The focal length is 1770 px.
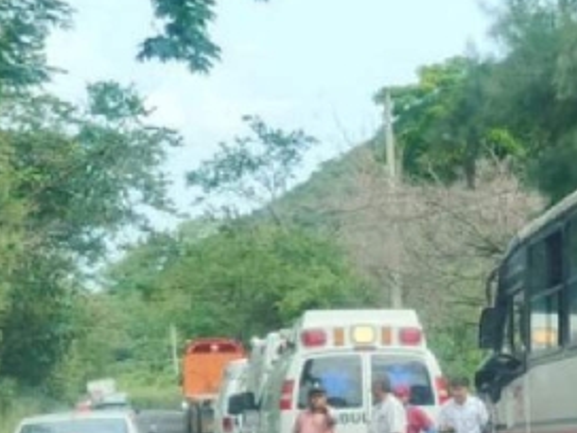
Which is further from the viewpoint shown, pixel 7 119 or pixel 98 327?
pixel 98 327

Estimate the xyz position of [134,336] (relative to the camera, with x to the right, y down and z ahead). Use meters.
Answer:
(-1.58, 1.24, 18.39)

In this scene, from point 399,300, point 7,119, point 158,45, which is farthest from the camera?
point 399,300

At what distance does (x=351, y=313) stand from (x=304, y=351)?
845 millimetres

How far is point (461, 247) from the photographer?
18071 millimetres

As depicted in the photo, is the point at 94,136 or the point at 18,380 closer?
the point at 94,136

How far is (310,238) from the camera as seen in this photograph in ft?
53.6

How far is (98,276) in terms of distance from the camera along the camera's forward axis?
17.6 m

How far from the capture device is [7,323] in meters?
18.5

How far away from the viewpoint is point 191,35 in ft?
39.0

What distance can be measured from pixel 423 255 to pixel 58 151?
3989 millimetres

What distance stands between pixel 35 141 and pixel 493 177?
16.7 feet

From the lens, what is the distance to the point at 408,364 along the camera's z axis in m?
17.6

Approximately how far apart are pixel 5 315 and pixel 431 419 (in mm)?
4581

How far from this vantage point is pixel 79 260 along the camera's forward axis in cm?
1774

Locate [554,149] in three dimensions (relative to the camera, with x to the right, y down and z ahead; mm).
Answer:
(2276, -574, 15042)

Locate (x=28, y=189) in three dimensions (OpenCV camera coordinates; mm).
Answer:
(-2521, -255, 17484)

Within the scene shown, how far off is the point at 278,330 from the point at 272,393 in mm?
1029

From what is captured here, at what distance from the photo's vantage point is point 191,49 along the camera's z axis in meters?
11.8

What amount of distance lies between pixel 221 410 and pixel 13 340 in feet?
24.2

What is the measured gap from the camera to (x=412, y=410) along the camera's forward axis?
17121 mm

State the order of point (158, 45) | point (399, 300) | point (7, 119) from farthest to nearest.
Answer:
point (399, 300)
point (7, 119)
point (158, 45)

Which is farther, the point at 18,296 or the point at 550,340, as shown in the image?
the point at 18,296
